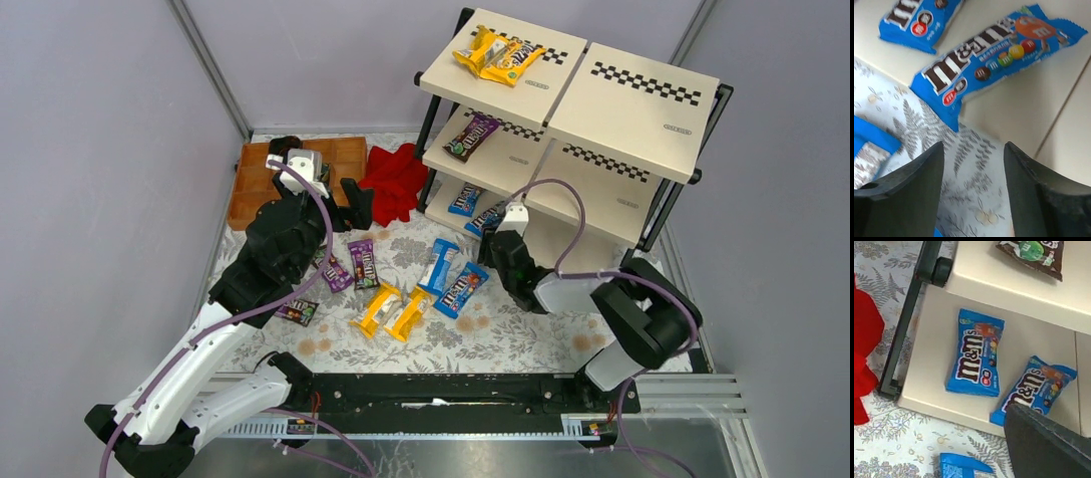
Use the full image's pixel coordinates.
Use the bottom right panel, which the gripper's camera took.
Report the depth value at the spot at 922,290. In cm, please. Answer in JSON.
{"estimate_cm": 63.3}
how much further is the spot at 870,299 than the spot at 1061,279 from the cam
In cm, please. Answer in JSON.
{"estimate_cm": 19.5}
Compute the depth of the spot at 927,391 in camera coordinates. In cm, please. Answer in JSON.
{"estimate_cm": 52.7}
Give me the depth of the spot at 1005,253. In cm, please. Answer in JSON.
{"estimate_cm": 39.3}
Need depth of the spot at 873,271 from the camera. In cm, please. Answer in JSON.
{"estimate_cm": 65.2}
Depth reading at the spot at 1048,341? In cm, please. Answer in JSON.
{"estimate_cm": 64.5}
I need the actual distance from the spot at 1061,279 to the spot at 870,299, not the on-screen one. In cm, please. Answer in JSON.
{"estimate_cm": 28.9}
